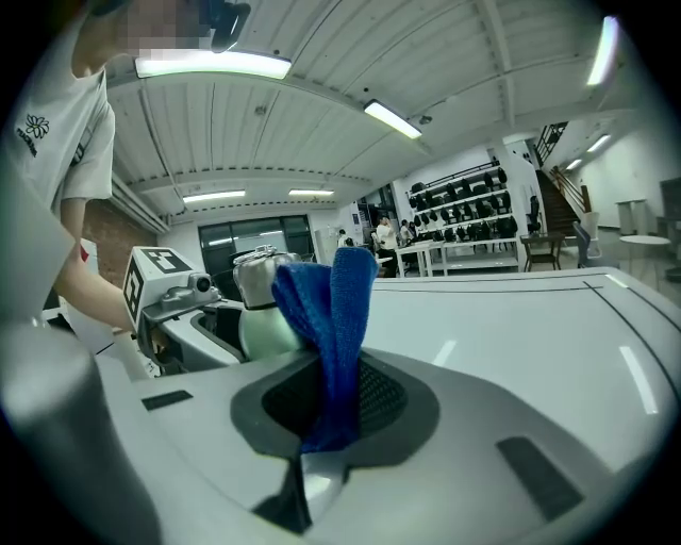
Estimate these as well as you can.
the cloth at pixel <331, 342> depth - 8 centimeters
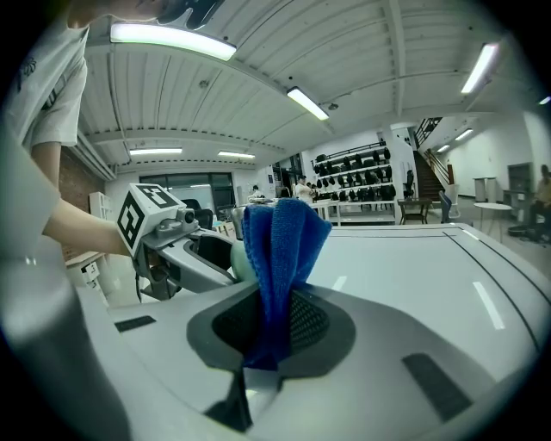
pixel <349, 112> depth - 239 centimeters
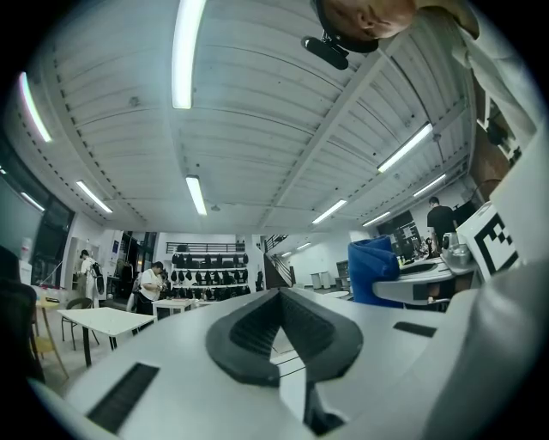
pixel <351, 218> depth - 463 centimeters
